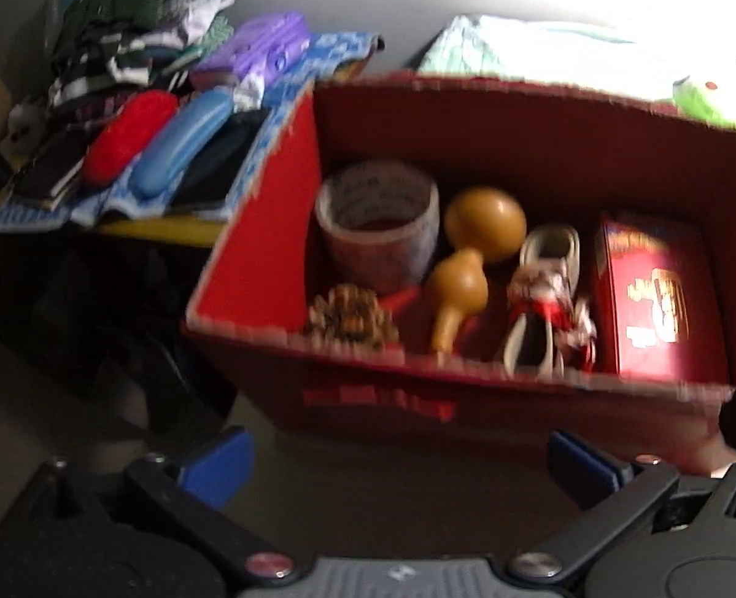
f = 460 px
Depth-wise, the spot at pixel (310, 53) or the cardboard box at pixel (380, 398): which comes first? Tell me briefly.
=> The closer one is the cardboard box at pixel (380, 398).
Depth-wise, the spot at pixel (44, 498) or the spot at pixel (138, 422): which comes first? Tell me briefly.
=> The closer one is the spot at pixel (44, 498).
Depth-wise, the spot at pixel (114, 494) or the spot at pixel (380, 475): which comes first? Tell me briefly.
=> The closer one is the spot at pixel (114, 494).
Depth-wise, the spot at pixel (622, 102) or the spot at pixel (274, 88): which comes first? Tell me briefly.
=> The closer one is the spot at pixel (622, 102).
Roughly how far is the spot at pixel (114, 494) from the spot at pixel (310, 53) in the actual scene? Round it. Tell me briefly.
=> About 67 cm, straight-line.
